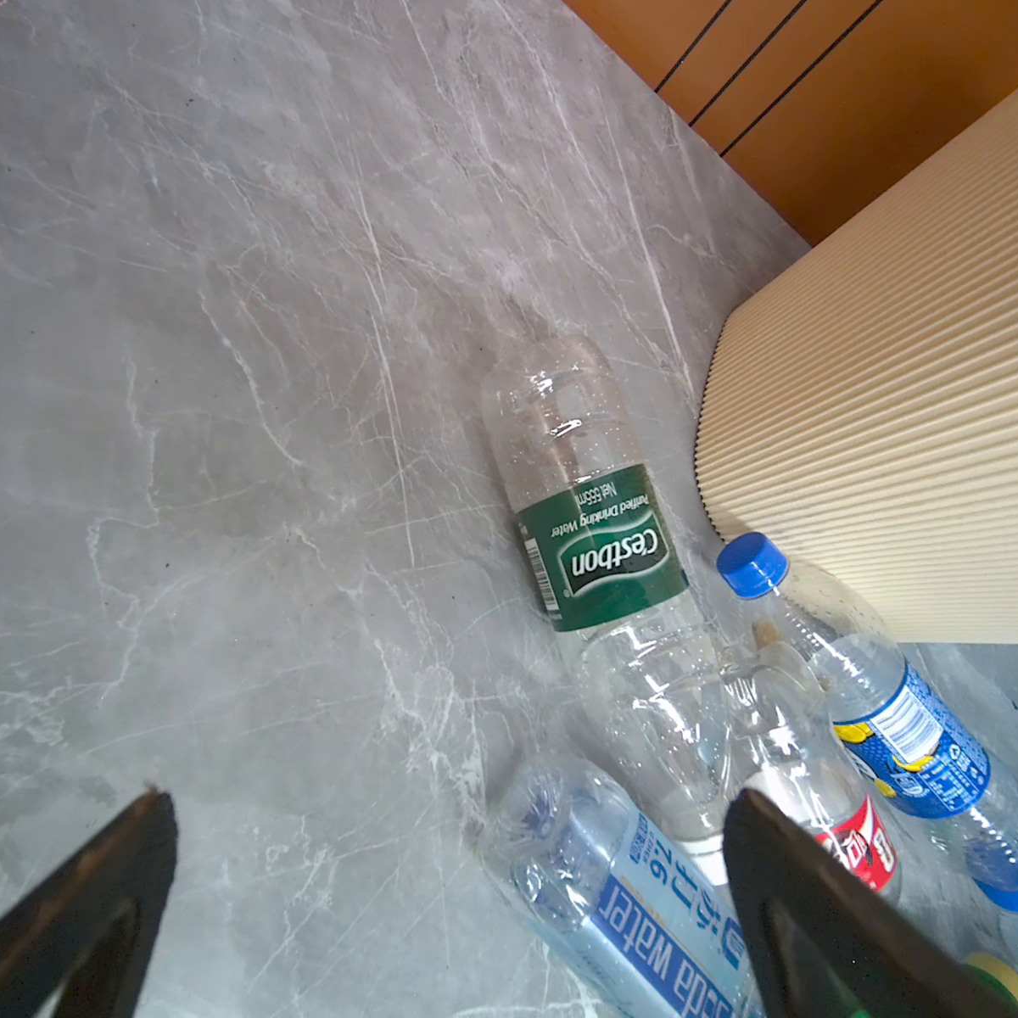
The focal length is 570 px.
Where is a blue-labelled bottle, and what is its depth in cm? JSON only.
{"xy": [617, 899], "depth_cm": 20.2}
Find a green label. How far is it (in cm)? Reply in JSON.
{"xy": [605, 563], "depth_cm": 24.0}
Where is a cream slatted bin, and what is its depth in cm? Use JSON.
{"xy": [995, 415], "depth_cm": 22.7}
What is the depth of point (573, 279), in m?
0.353
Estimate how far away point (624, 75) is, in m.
0.432
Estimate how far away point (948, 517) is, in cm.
25.6
